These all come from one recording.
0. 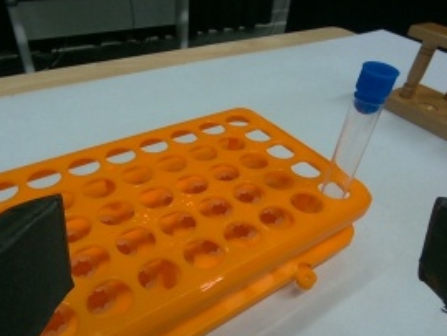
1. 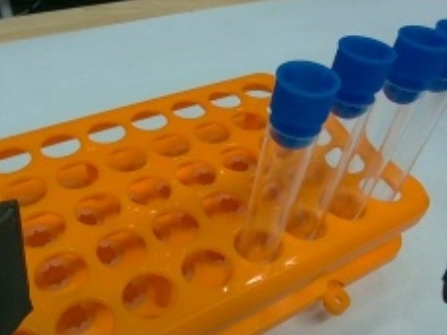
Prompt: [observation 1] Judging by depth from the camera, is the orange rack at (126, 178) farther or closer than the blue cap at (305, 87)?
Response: Farther

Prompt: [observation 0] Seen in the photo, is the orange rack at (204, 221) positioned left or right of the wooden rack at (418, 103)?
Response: Left

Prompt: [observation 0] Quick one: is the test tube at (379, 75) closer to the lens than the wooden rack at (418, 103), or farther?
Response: Closer

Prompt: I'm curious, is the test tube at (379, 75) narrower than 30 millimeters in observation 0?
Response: Yes

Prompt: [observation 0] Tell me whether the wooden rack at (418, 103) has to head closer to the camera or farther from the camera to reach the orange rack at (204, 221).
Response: Closer

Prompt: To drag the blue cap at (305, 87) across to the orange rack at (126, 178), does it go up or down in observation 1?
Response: Down

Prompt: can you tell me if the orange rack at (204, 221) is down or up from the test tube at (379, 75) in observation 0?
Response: Down

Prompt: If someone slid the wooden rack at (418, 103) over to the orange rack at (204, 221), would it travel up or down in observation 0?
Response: Down

